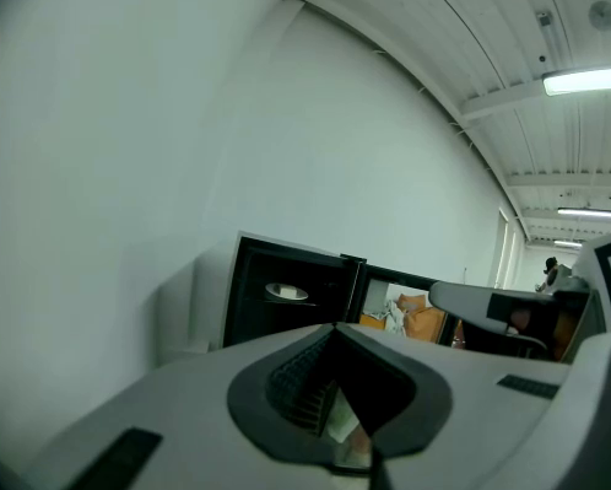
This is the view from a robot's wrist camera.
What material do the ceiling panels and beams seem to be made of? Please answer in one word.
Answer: Metal
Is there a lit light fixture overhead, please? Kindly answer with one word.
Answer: Yes
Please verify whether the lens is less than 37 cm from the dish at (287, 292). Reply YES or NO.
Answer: NO
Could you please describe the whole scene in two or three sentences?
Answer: The photo shows a room with plain white walls and a white ceiling with beams and bright strip lights, seen over a pale gripper with a dark opening in its middle. Beyond the gripper is a black open compartment with a small round plate in it, next to a black-framed opening through which orange-brown and white items can be seen. More pale equipment is on the right, with windows further along the wall.
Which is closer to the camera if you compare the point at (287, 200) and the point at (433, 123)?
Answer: The point at (287, 200)
